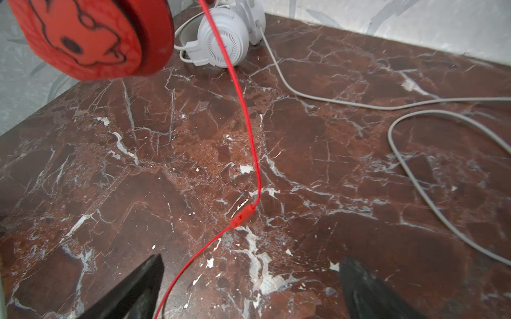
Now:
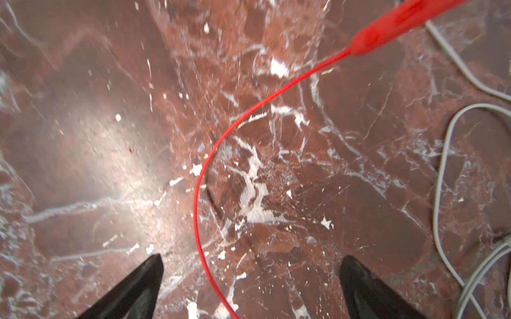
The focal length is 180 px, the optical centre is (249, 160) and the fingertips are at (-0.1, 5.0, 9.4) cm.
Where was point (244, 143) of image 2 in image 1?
[239, 226]
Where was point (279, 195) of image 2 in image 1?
[280, 257]
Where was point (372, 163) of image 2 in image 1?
[345, 195]
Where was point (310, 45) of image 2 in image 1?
[260, 147]
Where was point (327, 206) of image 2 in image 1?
[328, 250]
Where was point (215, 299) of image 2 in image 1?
out of view
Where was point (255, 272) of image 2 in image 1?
out of view
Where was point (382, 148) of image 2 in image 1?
[346, 181]
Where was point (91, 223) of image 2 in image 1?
out of view
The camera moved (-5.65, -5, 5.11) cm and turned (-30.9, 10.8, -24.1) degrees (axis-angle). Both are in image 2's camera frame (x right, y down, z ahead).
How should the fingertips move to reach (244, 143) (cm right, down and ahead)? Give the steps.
Match in image 1: (239, 226)
Lens distortion: small
With the camera's turn undone = (239, 226) rotated by (30.9, -10.8, 24.1) degrees = (200, 112)
Disparity in x = 200 - 244 = -44 px
Pixels from centre = 200 - 249 = -49 px
Depth = (focal length * move right - pixels from centre * move ahead) / disparity = (180 * (-5.65) - (-49) * 5.11) / (-44) = (-1017 - (-250.39)) / (-44) = -766.61 / (-44) = 17.4 cm
Right of the camera = (x - centre x) * depth / focal length = (244 - 249) * 17.4 / 180 = -0.5 cm
Down from the camera = (y - centre y) * depth / focal length = (143 - 160) * 17.4 / 180 = -1.6 cm
From the fingertips = (right, down, depth) - fingertips = (-0.5, -1.6, 17.4) - (-0.1, 5.0, 9.4) = (-0.4, -6.6, 8.0) cm
Is that point where the fingertips would close? no
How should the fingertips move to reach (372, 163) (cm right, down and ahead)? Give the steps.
Match in image 1: (345, 195)
Lens distortion: small
With the camera's turn undone = (345, 195) rotated by (30.9, -10.8, 24.1) degrees = (304, 126)
Disparity in x = 304 - 372 = -68 px
Pixels from centre = 304 - 249 = 55 px
Depth = (focal length * move right - pixels from centre * move ahead) / disparity = (180 * (-5.65) - 55 * 5.11) / (-68) = (-1017 - 281.05) / (-68) = -1298.05 / (-68) = 19.1 cm
Right of the camera ~ 13.2 cm
Down from the camera ~ 0.2 cm
From the fingertips = (right, down, depth) - fingertips = (13.2, 0.2, 19.1) - (-0.1, 5.0, 9.4) = (13.3, -4.8, 9.7) cm
Is that point where the fingertips would close? no
